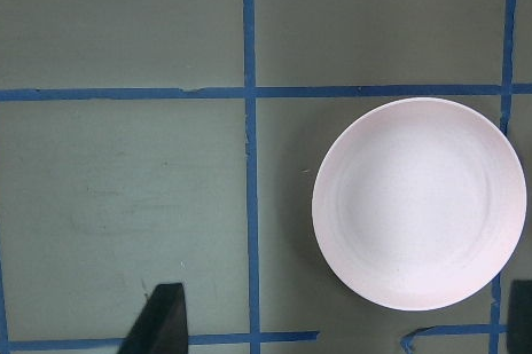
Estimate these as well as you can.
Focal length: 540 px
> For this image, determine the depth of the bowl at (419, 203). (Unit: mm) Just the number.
506
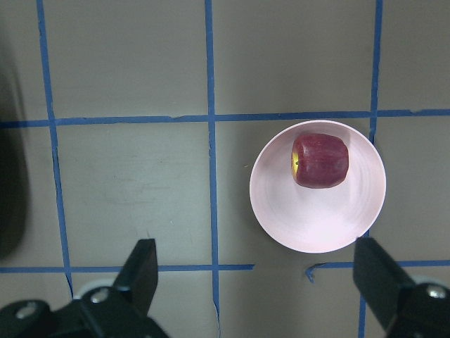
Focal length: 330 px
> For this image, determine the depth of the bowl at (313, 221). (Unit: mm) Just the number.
503
